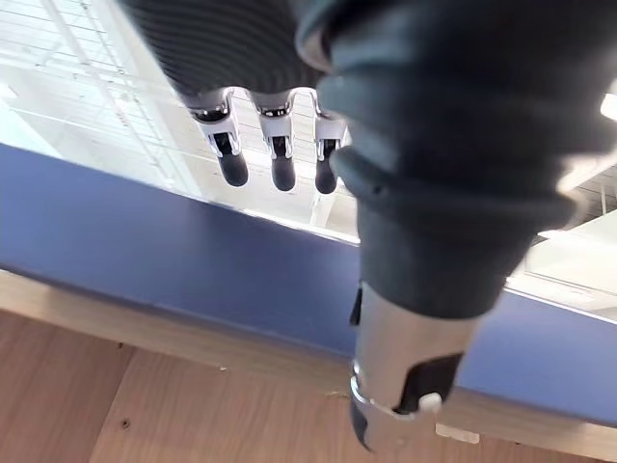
> How far off is the point at (498, 389) from the point at (352, 270)?
[A] 0.049 metres
[B] 0.178 metres
[C] 0.093 metres
C
> camera to the point at (591, 398) distance pls
[A] 0.152 metres
[B] 0.095 metres
A
> Camera distance of the point at (498, 389)?
[A] 0.145 metres
[B] 0.296 metres
A
